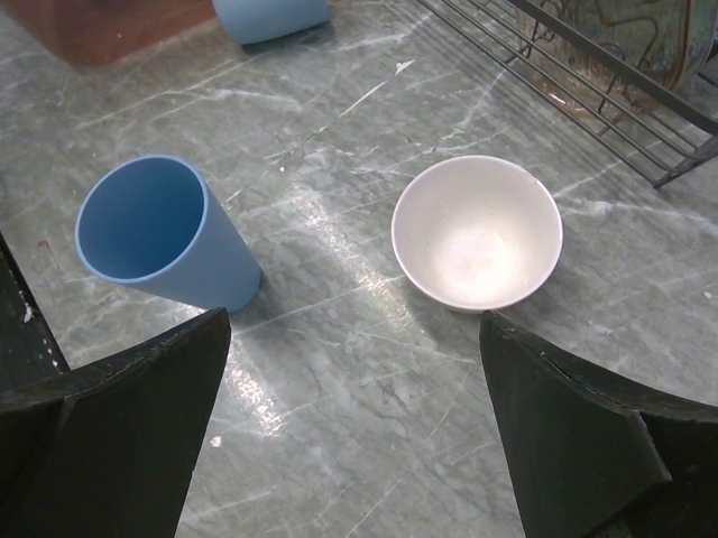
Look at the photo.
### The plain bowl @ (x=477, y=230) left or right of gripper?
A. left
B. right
B.

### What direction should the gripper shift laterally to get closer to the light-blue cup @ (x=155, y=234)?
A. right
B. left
B.

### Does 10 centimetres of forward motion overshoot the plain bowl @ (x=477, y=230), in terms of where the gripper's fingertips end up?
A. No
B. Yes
A.

